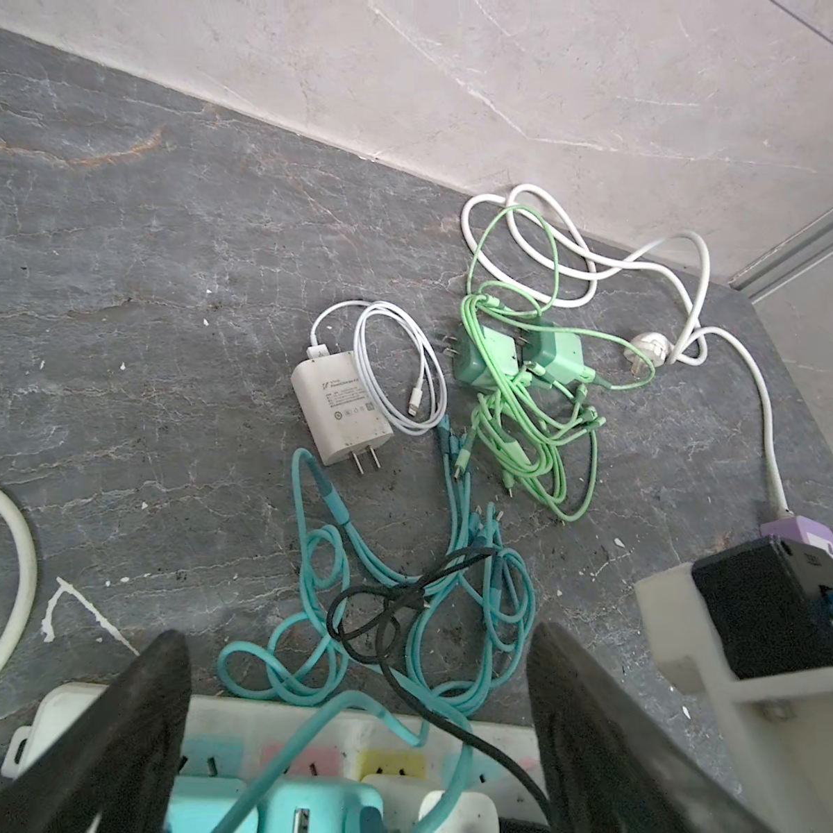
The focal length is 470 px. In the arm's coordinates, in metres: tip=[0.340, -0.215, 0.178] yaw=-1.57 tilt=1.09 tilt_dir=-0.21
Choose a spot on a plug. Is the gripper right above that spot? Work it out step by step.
Plug: pixel (346, 421)
Going straight down, the gripper lands at: (238, 695)
Gap right in the picture ~ 0.045 m
Gap up in the picture ~ 0.134 m
Picture right, in the arm's axes = (cos(yaw), sin(yaw)) = (cos(-1.57), sin(-1.57)) = (0.001, -1.000)
Picture up, in the arm's axes = (-sin(yaw), cos(yaw)) = (1.000, 0.001)
Move = gap right * picture right + gap up * picture up = 0.045 * (0.001, -1.000) + 0.134 * (1.000, 0.001) = (0.134, -0.045) m
Goal = tip + move = (0.340, -0.215) + (0.134, -0.045) = (0.474, -0.260) m
Length of the move = sqrt(0.134**2 + (-0.045)**2) = 0.141 m
Lined up (within 0.02 m)? 0.141 >= 0.02, so no
